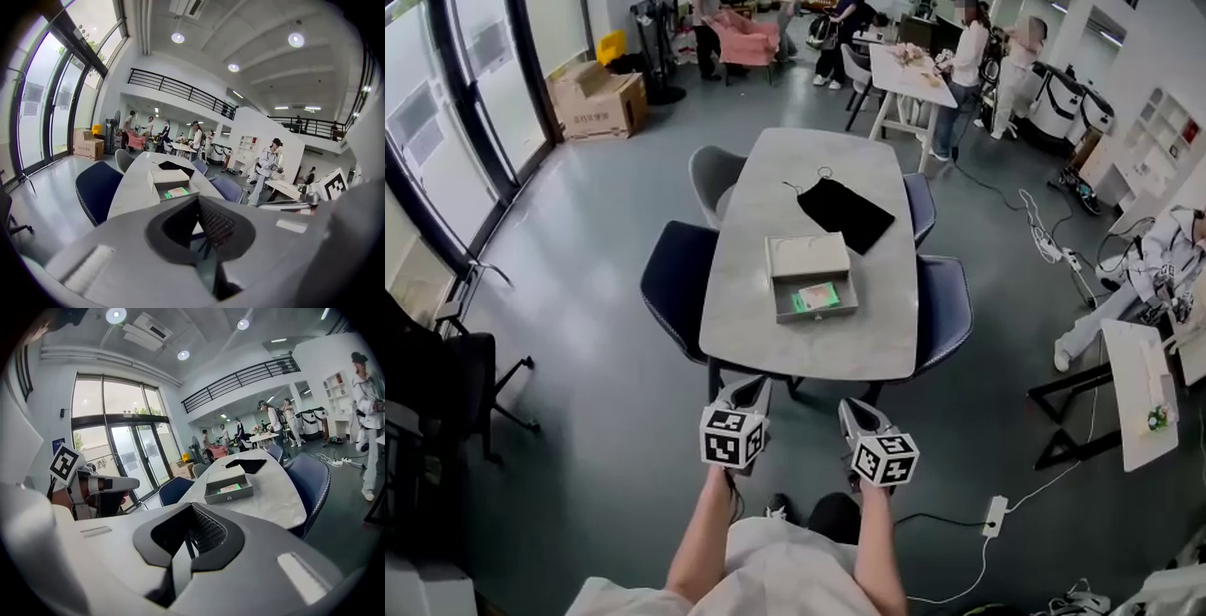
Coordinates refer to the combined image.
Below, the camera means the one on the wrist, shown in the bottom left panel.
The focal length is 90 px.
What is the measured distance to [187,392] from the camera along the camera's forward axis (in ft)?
13.35

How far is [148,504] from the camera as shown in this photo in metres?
2.12

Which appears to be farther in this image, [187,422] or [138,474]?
[187,422]

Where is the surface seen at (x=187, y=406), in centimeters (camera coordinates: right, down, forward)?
(-29.6, -274.5, 434.2)

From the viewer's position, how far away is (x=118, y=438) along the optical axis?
2.07 metres

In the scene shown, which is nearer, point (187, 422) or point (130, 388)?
point (130, 388)

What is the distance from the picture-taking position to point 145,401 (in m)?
2.91

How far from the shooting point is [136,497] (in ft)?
7.04

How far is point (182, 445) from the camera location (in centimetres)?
381.4

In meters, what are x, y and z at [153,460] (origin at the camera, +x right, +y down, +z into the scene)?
(-1.327, 0.010, 2.920)

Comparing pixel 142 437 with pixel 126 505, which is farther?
pixel 142 437

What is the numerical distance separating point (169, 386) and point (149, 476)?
4.31m

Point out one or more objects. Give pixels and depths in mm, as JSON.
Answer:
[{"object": "container", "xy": [227, 495], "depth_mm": 398}]

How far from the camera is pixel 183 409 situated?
4308 millimetres

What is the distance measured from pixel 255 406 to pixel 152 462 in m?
5.65

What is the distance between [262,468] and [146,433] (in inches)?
128.24

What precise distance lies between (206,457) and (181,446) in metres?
1.29

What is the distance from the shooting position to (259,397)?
10.001ft
